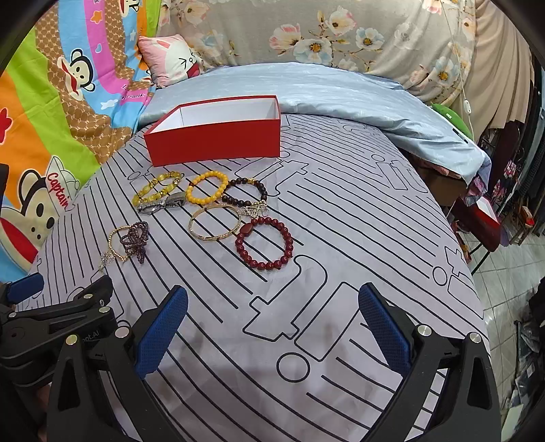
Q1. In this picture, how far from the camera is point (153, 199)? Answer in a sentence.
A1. It's 0.263m away.

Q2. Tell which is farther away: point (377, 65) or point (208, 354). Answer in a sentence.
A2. That would be point (377, 65).

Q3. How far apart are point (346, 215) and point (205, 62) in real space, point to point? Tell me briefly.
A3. About 1.312m.

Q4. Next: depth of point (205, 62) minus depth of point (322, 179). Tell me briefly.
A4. Close to 0.643m.

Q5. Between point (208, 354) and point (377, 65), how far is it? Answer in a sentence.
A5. The distance is about 1.436m.

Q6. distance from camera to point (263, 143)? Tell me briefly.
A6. Estimated at 0.308m.

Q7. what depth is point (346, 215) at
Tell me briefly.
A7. Roughly 0.244m.

